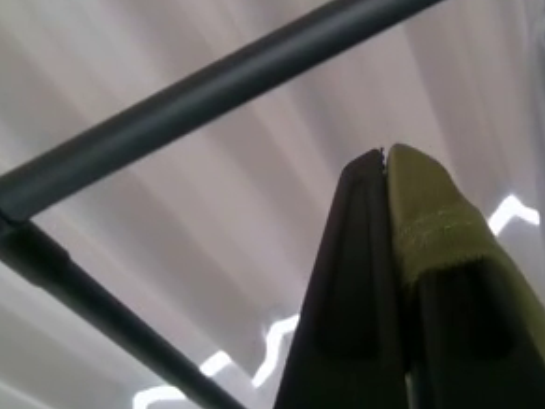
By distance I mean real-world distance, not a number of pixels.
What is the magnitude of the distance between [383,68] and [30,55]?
568 mm

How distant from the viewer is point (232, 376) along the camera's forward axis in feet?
4.84

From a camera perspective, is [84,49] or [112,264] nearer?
[84,49]

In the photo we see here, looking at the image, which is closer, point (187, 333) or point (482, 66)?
point (482, 66)

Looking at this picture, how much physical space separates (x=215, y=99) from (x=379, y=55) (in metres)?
0.81

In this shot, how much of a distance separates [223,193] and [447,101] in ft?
1.52

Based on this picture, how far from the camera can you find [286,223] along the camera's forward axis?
125.2 cm

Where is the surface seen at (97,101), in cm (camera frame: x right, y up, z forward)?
(-27.2, 16.3, 97.8)

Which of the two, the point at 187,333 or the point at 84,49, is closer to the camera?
the point at 84,49

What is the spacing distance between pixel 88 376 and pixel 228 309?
13.99 inches

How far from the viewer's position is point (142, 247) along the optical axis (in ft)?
3.92

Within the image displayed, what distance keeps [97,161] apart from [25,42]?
0.69m

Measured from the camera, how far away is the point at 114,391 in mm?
1482

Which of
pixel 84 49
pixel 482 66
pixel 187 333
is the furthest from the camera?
pixel 187 333

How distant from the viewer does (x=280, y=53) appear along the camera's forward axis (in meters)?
0.28

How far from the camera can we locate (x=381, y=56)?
1039 mm

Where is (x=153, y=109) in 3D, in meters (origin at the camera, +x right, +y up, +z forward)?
(-0.053, 0.044, 0.282)

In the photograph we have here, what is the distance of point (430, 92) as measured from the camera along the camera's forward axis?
1.11 metres

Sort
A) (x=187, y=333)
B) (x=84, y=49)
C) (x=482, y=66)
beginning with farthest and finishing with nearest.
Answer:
(x=187, y=333)
(x=482, y=66)
(x=84, y=49)

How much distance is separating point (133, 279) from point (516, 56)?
2.834 ft

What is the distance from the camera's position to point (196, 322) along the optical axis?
53.58 inches

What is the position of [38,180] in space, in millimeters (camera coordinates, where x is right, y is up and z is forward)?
(-107, 11, 289)

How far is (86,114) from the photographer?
986 millimetres
